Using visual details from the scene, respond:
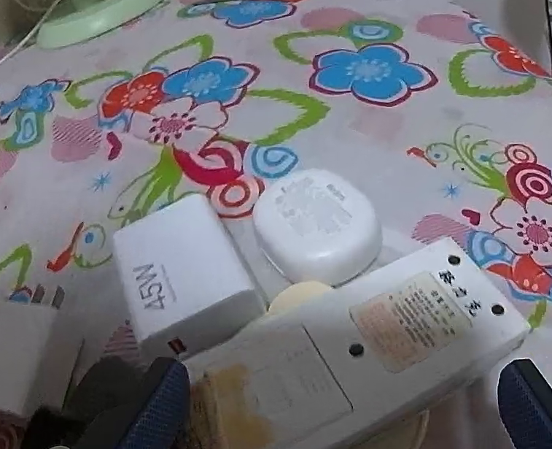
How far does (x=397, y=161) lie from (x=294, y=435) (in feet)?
0.483

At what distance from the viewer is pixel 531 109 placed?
23.0cm

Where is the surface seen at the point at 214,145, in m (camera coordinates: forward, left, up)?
(0.245, 0.035, 0.043)

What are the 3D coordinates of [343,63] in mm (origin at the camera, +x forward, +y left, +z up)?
(289, -43, 110)

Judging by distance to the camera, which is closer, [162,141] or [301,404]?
[301,404]

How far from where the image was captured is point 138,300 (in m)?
0.152

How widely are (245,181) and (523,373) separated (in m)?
0.158

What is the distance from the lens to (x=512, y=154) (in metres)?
0.205

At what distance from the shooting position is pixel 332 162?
220mm

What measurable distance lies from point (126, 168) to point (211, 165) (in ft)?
0.178

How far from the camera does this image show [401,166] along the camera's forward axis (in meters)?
0.212

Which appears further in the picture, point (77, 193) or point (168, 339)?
point (77, 193)

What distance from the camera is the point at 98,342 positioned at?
173 millimetres

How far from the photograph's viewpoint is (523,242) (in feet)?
0.557

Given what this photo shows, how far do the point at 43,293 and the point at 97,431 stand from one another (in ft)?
0.450

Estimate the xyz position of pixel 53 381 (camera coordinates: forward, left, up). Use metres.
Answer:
(0.154, 0.089, -0.059)

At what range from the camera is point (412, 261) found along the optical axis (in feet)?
0.458

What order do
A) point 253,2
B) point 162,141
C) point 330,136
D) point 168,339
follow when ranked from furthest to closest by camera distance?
point 253,2 > point 162,141 > point 330,136 > point 168,339

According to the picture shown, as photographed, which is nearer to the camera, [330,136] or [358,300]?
[358,300]

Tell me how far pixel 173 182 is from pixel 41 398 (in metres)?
0.127

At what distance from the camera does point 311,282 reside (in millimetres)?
166

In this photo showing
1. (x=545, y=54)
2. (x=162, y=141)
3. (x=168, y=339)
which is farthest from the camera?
(x=545, y=54)

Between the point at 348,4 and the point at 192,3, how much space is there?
175 mm
